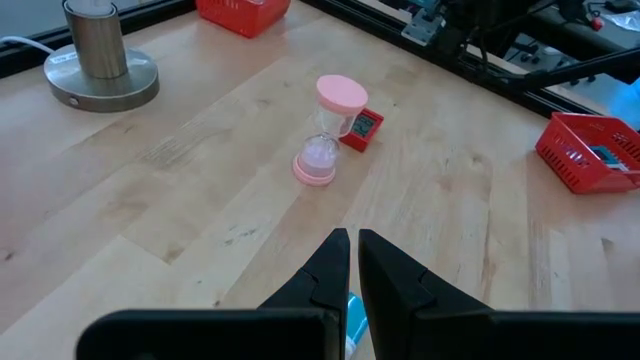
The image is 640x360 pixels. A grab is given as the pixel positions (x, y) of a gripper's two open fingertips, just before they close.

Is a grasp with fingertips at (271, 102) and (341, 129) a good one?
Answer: No

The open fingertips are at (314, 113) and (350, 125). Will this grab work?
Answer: No

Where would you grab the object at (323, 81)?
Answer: [[297, 106], [367, 132]]

